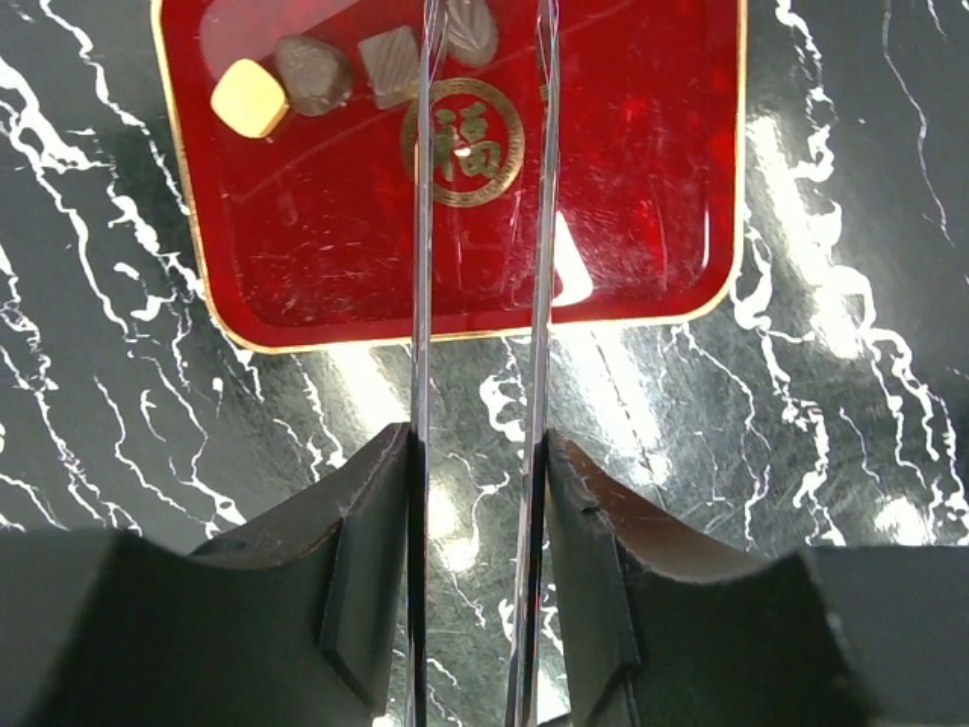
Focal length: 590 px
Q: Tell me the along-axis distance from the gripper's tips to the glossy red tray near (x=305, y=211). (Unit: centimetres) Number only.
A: 15.0
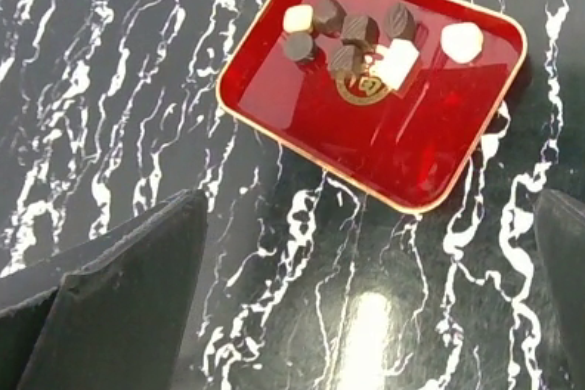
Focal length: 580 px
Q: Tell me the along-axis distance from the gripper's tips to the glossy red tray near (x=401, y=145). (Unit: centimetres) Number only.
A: 20.3
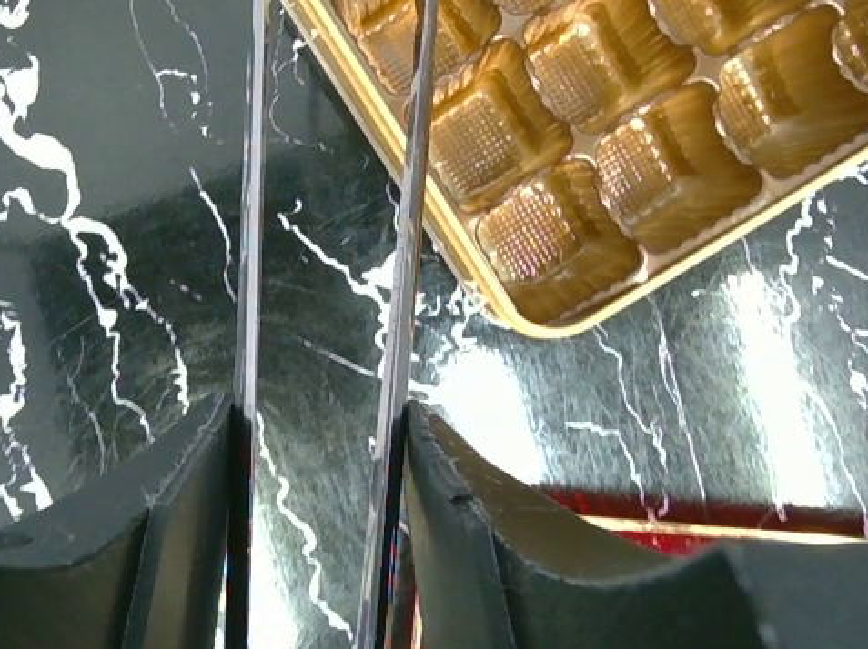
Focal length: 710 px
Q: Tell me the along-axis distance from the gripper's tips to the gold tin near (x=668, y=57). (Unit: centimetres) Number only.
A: 13.1
